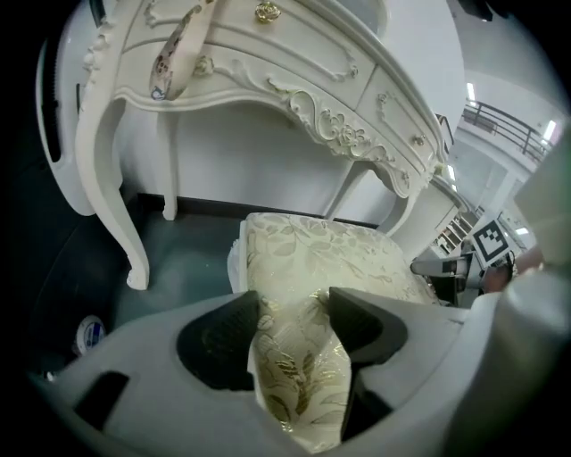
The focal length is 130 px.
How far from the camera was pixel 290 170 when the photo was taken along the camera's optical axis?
66.4cm

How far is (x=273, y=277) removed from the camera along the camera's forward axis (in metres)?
0.10

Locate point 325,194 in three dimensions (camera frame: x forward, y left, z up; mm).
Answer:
(835, -232, 210)

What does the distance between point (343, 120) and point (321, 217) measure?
80.9 cm

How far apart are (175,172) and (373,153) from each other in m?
0.73

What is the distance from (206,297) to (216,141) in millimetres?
615

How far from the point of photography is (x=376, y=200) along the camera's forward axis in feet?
3.39

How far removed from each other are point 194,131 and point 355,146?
1.928ft

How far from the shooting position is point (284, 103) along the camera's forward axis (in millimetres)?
155

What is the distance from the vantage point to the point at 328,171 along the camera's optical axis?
0.72 meters

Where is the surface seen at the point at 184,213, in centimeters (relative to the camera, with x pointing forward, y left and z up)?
(63.4, 57.7, 7.2)

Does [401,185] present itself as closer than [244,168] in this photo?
Yes

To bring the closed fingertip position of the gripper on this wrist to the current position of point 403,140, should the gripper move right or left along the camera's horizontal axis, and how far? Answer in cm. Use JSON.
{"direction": "right", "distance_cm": 27.4}

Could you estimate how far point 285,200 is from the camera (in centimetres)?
79.2

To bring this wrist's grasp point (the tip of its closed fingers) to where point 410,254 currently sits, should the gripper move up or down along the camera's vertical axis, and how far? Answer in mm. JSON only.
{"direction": "down", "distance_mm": 170}

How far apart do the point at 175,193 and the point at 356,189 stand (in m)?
1.08

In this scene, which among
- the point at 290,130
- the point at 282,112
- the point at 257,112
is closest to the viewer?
the point at 282,112

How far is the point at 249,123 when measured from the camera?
0.46 meters

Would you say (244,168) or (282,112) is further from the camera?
(244,168)

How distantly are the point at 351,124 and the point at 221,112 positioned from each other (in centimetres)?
49.2

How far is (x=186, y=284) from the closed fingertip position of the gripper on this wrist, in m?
0.51

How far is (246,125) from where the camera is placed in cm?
46.2

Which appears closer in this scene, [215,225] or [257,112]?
[257,112]

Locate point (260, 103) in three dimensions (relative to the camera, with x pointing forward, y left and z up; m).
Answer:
(0.151, 0.041, 0.175)

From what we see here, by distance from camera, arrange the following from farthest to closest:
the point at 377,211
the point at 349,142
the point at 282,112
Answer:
the point at 377,211, the point at 349,142, the point at 282,112

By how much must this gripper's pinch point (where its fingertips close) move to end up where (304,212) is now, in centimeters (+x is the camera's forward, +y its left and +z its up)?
(79.6, -9.9, 14.8)

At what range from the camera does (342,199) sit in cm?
77.9
